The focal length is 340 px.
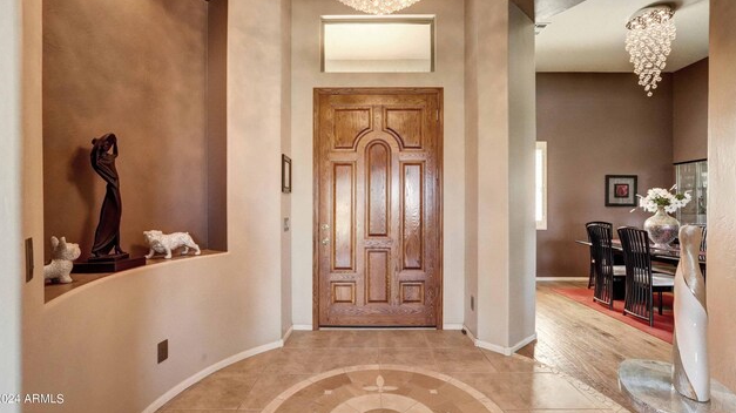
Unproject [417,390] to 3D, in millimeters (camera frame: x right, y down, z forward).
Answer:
(342, 1276, 2337)

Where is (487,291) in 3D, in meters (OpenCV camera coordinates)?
(1.07, 0.76, 3.00)

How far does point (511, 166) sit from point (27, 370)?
3.10 metres

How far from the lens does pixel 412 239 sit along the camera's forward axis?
3.51 metres

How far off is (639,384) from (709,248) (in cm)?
129

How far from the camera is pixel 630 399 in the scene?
1330 mm

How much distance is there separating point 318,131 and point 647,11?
4234mm

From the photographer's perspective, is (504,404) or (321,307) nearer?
(504,404)

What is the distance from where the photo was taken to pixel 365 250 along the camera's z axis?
3517 mm

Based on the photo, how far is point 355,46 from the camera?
3.60 meters

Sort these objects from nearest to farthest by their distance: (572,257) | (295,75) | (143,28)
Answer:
(143,28) < (295,75) < (572,257)

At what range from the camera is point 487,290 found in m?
3.00

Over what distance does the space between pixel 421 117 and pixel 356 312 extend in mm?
2138

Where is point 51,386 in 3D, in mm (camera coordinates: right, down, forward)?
(-1226, 697, 1303)

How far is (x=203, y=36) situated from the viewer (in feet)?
9.56

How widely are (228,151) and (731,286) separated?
348 centimetres

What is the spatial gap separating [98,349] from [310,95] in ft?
8.79

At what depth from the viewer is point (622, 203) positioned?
5.81 metres

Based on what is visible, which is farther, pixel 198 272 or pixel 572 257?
pixel 572 257

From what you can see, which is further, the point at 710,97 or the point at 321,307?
the point at 321,307

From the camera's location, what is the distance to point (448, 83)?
136 inches

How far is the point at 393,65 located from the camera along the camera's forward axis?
3.58 metres

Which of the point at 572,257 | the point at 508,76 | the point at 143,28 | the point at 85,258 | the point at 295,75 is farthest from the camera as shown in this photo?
the point at 572,257
